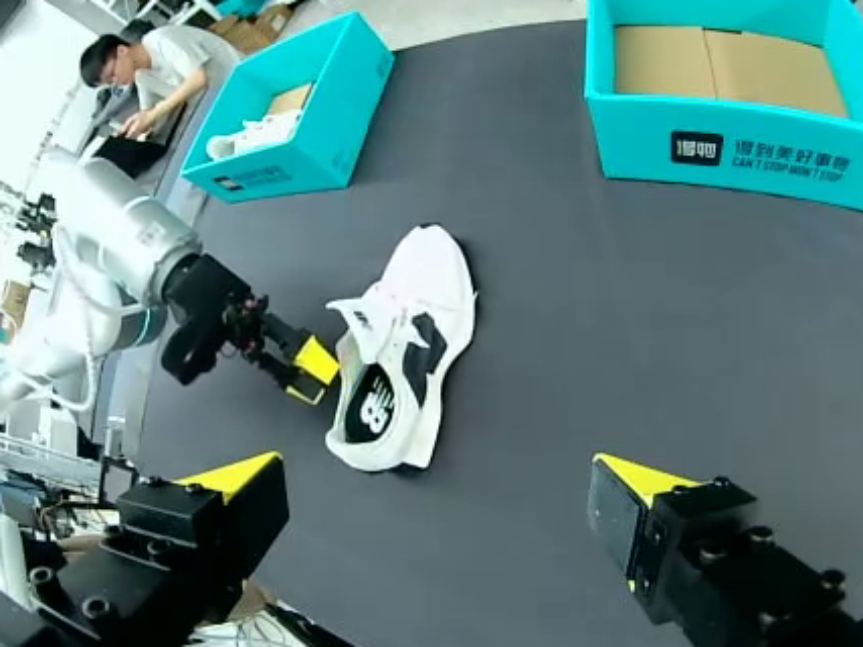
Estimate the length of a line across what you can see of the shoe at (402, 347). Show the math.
Actual size ≈ 26.8 cm
Edge pixels: (402, 239), (402, 468)
Size in pixels = 468 - 239 = 229 px
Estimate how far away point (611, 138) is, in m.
0.40
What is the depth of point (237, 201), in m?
0.80
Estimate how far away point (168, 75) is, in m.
1.32
